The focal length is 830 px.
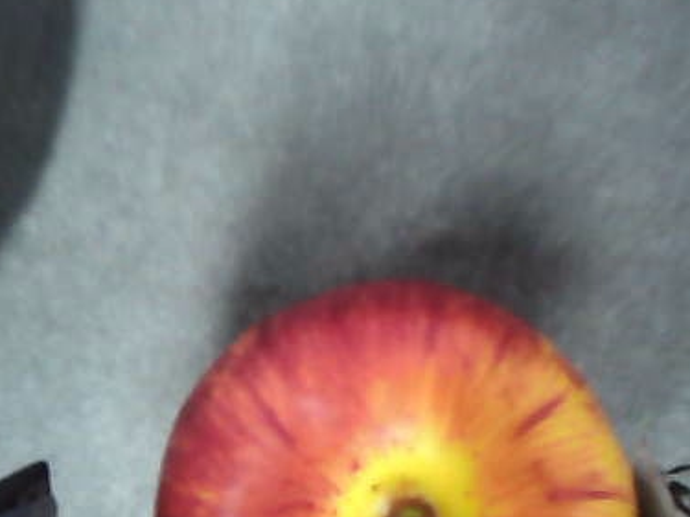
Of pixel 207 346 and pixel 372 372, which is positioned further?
pixel 207 346

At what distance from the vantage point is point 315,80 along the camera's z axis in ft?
0.564

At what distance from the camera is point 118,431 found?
172 mm

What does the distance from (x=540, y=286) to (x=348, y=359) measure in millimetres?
72

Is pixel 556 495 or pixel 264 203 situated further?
pixel 264 203

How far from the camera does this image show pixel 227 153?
17.3 centimetres

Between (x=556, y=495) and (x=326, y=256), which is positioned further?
(x=326, y=256)

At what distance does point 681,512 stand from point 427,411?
0.041 meters

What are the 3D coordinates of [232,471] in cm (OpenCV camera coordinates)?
(-1.5, 2.8, 10.6)

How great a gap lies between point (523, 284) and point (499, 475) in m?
0.069

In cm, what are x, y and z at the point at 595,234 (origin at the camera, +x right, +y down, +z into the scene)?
(5.0, -0.5, 16.7)

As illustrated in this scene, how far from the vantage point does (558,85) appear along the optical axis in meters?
0.169

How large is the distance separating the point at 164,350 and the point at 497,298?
70 millimetres

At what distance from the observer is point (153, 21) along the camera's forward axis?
174mm

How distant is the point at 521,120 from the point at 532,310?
0.125ft

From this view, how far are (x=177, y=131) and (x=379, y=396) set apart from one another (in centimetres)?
8.9

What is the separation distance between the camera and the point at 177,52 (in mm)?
174

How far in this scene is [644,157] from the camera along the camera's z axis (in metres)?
0.167

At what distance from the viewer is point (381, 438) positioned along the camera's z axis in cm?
10.5

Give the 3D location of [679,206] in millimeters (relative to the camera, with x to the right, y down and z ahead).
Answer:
(67, -10, 166)

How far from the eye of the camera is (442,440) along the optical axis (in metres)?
0.105
